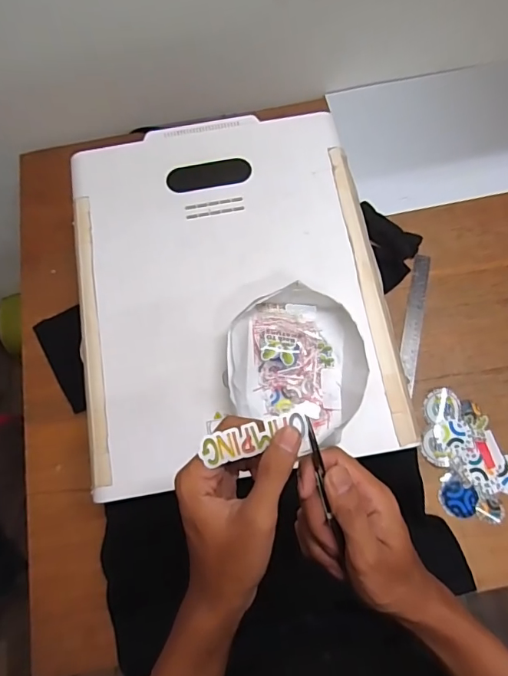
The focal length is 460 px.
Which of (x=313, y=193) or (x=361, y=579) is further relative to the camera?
(x=313, y=193)

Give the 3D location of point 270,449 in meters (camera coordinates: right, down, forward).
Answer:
(0.011, 0.076, 0.313)

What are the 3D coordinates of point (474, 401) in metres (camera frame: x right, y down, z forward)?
(0.351, 0.101, 0.735)

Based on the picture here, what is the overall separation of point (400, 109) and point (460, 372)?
568 mm

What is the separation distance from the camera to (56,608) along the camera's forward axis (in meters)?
0.660

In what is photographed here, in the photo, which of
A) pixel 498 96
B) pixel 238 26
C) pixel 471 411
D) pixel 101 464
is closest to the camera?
pixel 101 464

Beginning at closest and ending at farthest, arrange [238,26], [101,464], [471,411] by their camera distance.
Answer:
1. [101,464]
2. [471,411]
3. [238,26]

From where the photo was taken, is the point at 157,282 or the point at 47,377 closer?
the point at 157,282

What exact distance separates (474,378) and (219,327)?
0.425 m

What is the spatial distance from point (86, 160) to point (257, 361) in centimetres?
40.4

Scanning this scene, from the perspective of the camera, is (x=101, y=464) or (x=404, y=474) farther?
(x=404, y=474)

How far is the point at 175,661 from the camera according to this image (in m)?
0.303

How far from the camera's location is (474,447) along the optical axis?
2.305 feet

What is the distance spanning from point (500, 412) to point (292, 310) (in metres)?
0.389

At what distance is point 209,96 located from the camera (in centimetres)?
117.1

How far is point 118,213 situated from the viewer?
664 mm

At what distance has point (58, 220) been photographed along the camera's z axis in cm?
85.7

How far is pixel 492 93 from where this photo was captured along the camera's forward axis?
91.1cm

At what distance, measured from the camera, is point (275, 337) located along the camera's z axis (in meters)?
0.579

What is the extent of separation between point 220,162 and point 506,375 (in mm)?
553

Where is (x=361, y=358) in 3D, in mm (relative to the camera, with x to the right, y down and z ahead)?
(128, 24, 549)

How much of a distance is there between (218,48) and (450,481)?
106.2 cm

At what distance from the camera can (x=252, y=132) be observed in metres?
0.687
